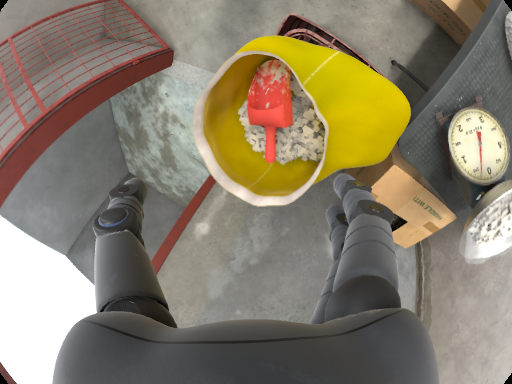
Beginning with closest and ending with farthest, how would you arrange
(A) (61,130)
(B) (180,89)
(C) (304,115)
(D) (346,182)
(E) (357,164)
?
(D) (346,182) < (E) (357,164) < (C) (304,115) < (A) (61,130) < (B) (180,89)

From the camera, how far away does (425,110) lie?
0.865ft

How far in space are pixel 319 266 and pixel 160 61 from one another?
1.52 meters

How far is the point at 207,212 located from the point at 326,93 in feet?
1.38

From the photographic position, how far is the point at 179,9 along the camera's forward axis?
30.31 inches

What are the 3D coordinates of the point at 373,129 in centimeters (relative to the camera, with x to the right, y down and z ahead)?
(21.7, -11.5, 28.9)

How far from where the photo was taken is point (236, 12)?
745 mm

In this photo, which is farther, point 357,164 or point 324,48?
point 357,164

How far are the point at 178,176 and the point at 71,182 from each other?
5.023 feet

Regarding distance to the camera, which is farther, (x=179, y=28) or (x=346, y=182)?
(x=179, y=28)

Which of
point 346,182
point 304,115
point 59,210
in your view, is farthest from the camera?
point 59,210

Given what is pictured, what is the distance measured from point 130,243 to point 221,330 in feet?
0.20

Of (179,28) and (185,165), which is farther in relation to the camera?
(185,165)

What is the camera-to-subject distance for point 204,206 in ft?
1.73

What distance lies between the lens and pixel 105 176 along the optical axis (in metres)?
2.27

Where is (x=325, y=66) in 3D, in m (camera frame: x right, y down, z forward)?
(0.113, -0.204, 0.246)

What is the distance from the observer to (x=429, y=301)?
0.51m

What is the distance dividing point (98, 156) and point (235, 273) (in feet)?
8.80

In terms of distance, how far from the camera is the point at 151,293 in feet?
0.17

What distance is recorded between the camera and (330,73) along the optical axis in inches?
9.85

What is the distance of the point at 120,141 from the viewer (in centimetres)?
224.9

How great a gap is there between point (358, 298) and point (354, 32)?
1.15m

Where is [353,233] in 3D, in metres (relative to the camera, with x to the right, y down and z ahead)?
(0.043, 0.018, 0.075)
